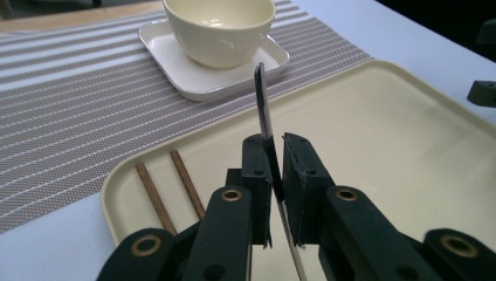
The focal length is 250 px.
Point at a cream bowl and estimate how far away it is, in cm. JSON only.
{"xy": [226, 45], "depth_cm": 25.3}
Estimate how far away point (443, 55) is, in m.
0.406
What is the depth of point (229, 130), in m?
0.243
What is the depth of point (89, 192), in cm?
19.1
